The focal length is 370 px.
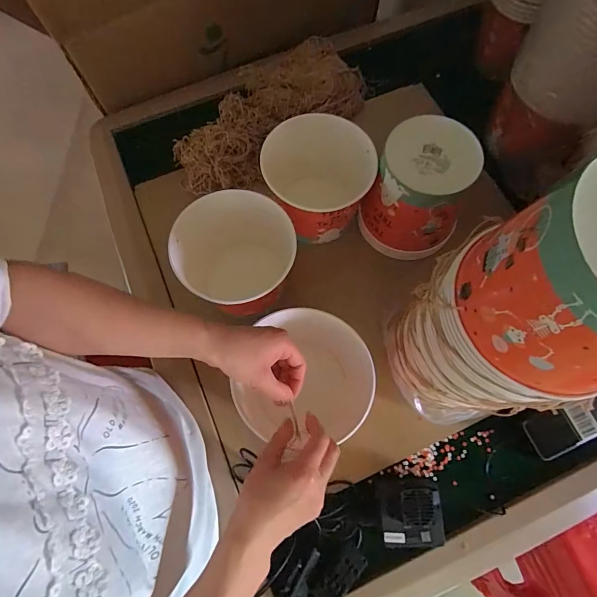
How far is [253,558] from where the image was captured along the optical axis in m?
0.32

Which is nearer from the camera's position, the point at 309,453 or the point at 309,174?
the point at 309,453

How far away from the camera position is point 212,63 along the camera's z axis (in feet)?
2.60

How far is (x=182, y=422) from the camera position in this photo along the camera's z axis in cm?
48.3

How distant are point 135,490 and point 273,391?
0.474 feet

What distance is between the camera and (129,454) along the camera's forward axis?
0.31 metres

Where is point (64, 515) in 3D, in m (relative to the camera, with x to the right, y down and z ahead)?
(-0.145, 0.134, 0.227)

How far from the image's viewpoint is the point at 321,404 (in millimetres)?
505

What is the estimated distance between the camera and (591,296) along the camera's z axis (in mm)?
205

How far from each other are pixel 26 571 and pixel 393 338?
17.66 inches

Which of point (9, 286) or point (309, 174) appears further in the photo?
point (309, 174)

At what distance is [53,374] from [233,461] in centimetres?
31.2

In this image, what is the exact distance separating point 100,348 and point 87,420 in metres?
0.10

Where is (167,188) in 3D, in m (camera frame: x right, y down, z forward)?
(-0.237, -0.200, 0.665)

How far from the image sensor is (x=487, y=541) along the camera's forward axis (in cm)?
48.7

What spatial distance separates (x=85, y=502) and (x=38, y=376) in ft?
0.30

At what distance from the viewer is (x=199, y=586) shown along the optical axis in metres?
0.31

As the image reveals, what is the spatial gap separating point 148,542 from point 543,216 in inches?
15.42

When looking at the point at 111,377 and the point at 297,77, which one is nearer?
the point at 111,377

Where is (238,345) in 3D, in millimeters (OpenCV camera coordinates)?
(-57, 45, 351)

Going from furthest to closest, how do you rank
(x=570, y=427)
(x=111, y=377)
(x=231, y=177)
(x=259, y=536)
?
(x=231, y=177) → (x=570, y=427) → (x=111, y=377) → (x=259, y=536)

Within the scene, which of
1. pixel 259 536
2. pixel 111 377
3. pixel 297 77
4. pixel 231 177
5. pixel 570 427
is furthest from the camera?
pixel 297 77

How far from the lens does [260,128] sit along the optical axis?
643mm
